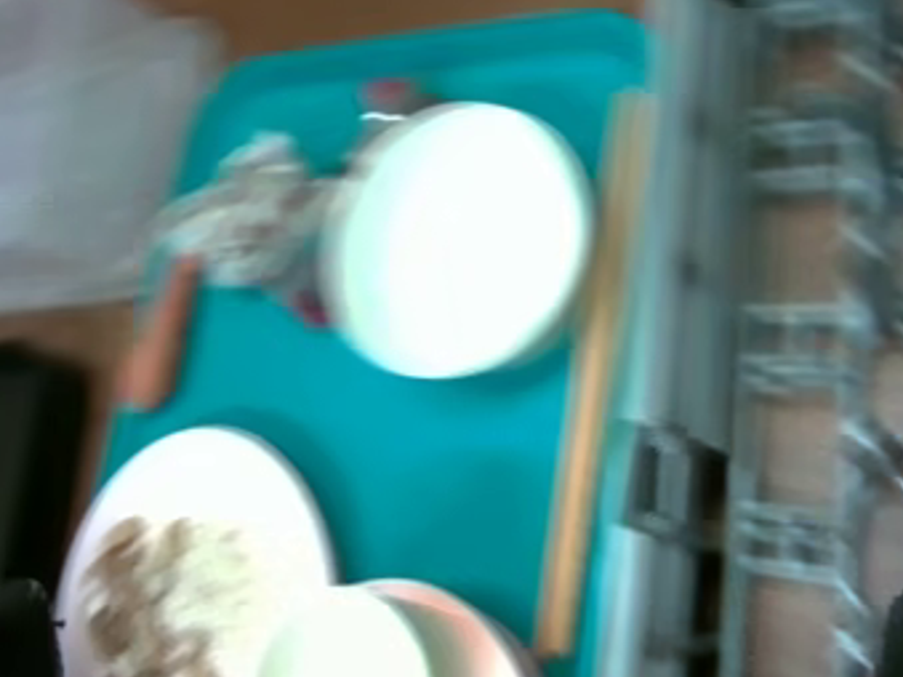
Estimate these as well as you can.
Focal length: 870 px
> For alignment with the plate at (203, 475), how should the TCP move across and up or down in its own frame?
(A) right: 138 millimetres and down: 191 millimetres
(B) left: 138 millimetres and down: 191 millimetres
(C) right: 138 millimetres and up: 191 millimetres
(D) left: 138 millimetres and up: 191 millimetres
B
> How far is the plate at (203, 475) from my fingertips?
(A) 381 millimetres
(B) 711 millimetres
A
